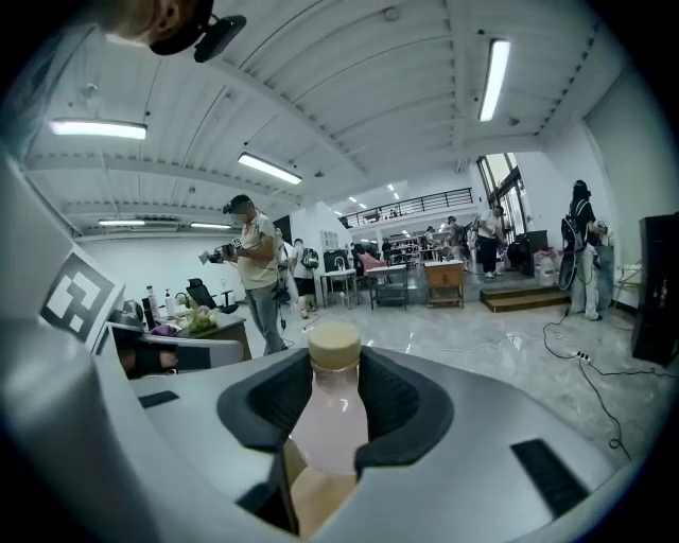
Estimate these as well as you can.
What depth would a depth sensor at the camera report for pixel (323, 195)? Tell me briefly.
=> Somewhere near 360 centimetres.
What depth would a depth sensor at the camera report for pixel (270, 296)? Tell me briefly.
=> Somewhere near 129 centimetres.
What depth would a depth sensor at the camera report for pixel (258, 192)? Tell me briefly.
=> Somewhere near 294 centimetres.
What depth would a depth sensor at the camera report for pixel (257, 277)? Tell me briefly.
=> Somewhere near 125 centimetres.
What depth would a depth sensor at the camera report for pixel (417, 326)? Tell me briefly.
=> Somewhere near 192 centimetres.
